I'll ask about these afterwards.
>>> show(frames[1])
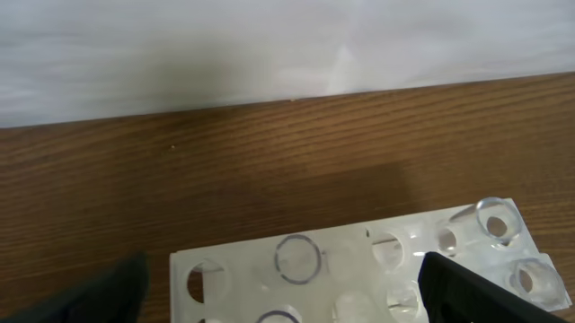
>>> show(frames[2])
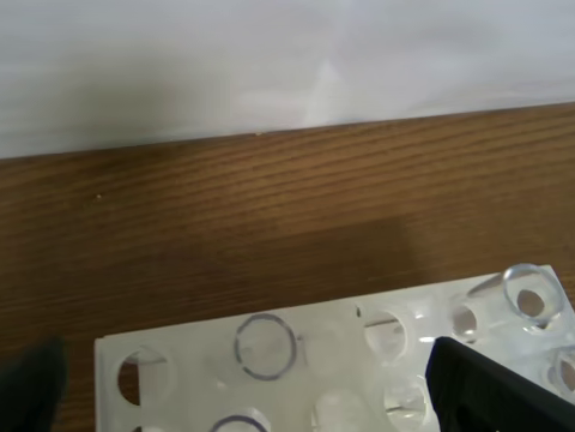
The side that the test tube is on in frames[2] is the right.
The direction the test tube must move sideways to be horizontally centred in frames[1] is left.
